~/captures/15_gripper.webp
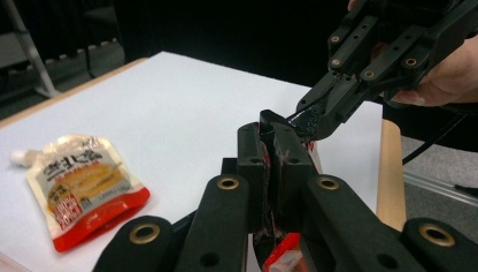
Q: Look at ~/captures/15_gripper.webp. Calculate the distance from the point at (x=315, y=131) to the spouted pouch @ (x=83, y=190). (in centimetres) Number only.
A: 24.0
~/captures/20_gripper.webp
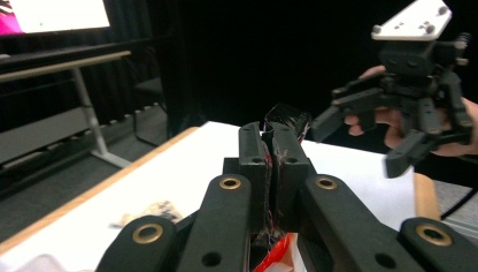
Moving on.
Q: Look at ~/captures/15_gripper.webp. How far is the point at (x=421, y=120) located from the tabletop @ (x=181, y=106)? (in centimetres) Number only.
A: 118.9
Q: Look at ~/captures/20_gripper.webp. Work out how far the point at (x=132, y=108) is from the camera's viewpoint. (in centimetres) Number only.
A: 245.4
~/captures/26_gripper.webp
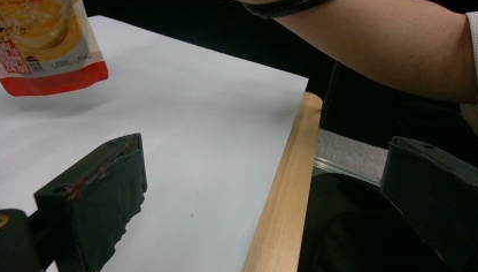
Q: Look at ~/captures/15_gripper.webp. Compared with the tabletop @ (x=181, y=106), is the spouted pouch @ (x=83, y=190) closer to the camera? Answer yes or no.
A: Yes
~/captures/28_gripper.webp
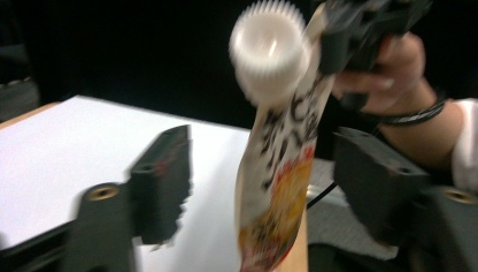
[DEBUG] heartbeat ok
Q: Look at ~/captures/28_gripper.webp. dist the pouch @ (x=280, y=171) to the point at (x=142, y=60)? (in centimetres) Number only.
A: 125.7
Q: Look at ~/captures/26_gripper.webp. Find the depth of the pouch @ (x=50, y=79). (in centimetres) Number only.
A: 23.4
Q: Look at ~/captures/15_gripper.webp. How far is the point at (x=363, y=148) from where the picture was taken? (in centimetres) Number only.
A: 36.3
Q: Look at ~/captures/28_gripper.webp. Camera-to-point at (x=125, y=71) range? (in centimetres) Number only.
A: 127.6
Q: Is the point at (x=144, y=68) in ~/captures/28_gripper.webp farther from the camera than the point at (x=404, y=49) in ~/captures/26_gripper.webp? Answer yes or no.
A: Yes
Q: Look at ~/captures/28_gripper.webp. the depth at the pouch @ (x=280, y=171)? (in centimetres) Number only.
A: 12.8
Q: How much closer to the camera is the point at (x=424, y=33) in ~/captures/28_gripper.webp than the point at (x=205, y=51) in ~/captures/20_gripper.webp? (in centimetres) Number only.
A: 58.6
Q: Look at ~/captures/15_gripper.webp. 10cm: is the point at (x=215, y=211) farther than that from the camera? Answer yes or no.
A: No
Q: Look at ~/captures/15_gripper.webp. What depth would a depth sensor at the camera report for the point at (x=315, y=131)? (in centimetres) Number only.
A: 14.3
